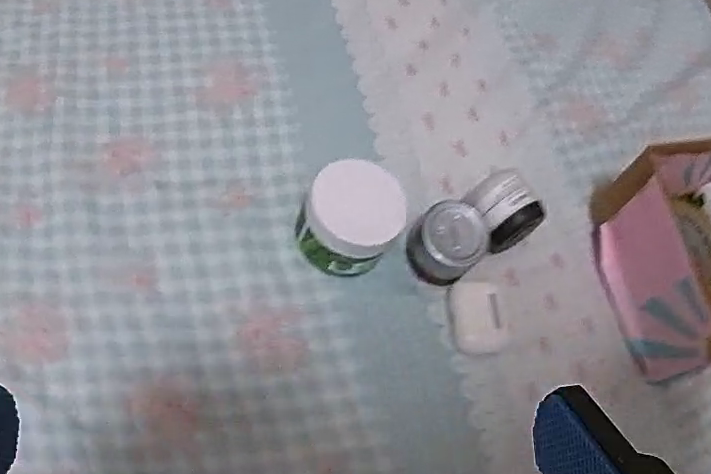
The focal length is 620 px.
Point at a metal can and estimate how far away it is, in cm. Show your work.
Location: (447, 239)
Opposite edges: (413, 270), (479, 212)
Apparent span = √((479 − 413)² + (270 − 212)²) = 88 px
Actual span ≈ 6.5 cm
Depth = focal length × actual span / apparent span = 620 × 6.5 / 88 = 45.8 cm
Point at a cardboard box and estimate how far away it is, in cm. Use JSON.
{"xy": [680, 325], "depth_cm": 38.9}
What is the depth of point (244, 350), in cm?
40.7
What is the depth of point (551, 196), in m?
0.501
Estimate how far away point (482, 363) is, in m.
0.423
